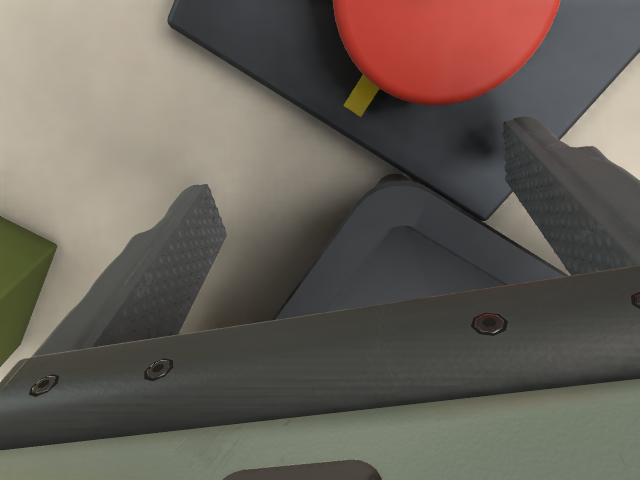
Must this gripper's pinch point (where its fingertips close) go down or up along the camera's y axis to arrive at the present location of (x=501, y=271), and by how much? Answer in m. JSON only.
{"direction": "down", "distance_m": 0.032}

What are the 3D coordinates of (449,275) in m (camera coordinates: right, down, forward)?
(0.060, 0.016, 0.223)

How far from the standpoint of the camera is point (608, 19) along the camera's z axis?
0.537ft

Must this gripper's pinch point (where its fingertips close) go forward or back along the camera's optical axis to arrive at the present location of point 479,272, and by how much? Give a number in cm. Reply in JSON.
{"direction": "forward", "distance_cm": 3.7}

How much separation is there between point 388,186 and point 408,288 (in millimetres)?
92

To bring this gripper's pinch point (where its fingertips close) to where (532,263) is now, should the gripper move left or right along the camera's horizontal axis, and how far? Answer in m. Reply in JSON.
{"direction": "right", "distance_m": 0.057}

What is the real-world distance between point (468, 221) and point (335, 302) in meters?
0.099

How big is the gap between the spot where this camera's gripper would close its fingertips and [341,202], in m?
0.034

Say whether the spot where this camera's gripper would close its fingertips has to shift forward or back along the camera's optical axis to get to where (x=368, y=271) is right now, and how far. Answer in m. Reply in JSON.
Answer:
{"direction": "forward", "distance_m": 0.041}

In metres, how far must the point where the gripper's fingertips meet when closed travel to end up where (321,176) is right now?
0.031

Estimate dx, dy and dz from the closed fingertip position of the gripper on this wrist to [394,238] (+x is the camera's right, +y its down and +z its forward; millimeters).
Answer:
(21, 21, 32)

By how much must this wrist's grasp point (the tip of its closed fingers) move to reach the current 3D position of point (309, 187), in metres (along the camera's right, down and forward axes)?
(-0.018, -0.002, 0.031)

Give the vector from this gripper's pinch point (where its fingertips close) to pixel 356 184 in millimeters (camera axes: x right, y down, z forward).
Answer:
(3, -3, 29)

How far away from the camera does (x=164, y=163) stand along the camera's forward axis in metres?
0.214

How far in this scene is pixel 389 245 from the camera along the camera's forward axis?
0.715ft

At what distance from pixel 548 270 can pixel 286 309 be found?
9.0 cm

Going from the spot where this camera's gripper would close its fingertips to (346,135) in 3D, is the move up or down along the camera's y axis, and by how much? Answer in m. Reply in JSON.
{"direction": "up", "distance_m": 0.020}

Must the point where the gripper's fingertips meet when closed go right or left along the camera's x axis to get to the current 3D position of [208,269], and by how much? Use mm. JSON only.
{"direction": "left", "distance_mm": 53}

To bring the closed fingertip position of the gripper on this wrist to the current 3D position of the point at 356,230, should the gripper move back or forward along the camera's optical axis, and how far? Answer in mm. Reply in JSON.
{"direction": "back", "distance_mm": 28}

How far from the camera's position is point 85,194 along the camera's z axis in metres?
0.225
